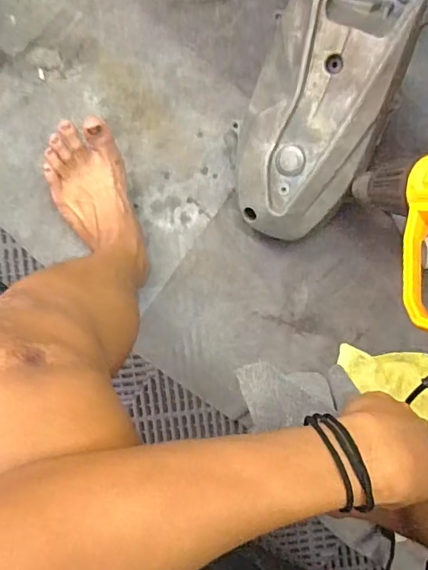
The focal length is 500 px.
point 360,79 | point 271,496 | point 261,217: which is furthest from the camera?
point 261,217

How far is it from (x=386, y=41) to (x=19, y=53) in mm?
501

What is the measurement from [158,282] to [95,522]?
54.6 cm

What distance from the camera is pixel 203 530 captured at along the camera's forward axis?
232 mm

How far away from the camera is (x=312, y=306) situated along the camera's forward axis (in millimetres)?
749

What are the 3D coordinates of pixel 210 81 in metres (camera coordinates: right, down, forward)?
(-0.004, -0.298, 0.769)

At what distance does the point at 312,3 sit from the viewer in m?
0.60

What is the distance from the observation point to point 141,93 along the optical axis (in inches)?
29.94

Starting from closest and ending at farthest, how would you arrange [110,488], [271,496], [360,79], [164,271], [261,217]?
[110,488] → [271,496] → [360,79] → [261,217] → [164,271]

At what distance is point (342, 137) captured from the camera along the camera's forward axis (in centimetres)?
61.5

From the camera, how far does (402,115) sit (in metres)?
0.77

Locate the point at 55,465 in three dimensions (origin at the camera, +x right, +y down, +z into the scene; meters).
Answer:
(-0.076, 0.088, 0.234)

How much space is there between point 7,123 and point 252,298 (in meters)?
0.43

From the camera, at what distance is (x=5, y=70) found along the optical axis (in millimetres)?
745

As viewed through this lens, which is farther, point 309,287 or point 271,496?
point 309,287

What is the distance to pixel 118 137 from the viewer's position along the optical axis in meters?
0.75

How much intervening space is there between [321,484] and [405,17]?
1.786ft

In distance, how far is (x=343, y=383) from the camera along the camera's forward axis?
2.008 ft

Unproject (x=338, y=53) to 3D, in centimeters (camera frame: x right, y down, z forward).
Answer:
(14.5, -26.7, 60.3)

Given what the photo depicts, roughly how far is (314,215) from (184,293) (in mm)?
219

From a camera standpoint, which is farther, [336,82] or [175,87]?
[175,87]

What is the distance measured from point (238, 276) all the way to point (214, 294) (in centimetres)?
4.4

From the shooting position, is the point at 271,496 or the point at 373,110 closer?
the point at 271,496
